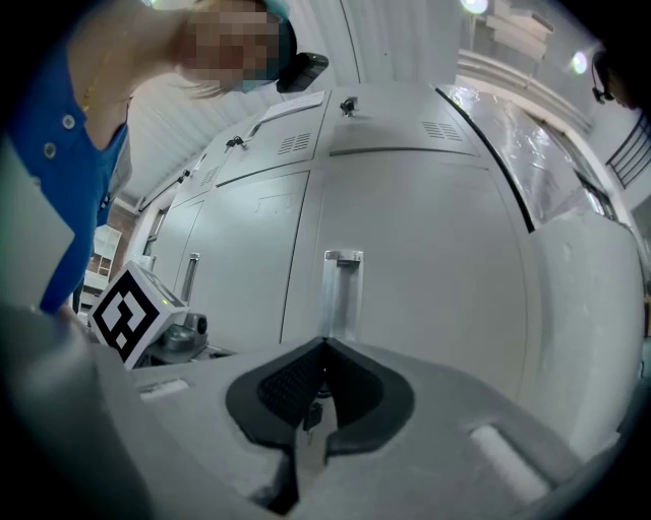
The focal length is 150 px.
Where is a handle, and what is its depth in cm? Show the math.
Pixel: (342, 284)
Opposite edges: (322, 292), (361, 296)
Apparent size = √((361 − 322)² + (296 − 292)²) = 39 px
Real size ≈ 4.2 cm
Distance = focal length × real size ÷ apparent size = 150 × 4.2 ÷ 39 = 16.2 cm
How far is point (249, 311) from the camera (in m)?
0.182
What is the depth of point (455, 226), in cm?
14.6
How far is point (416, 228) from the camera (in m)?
0.158
